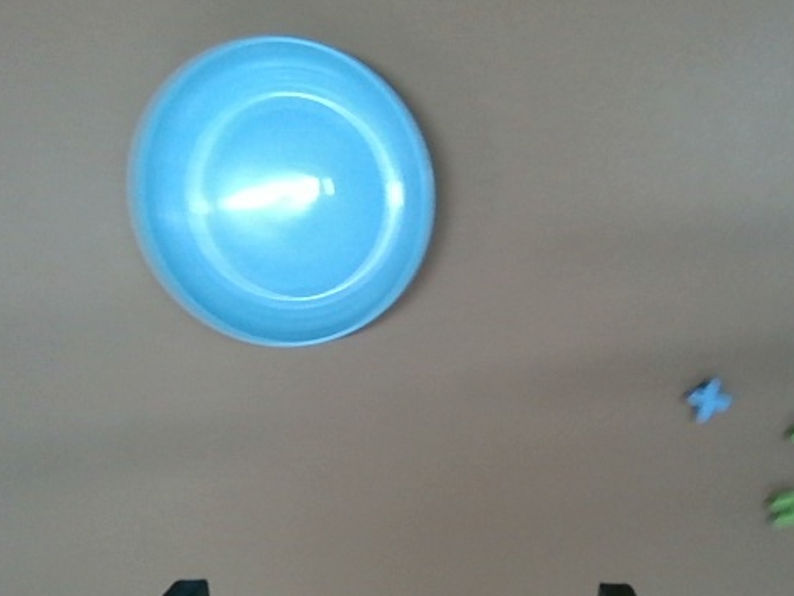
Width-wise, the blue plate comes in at 20.0 centimetres.
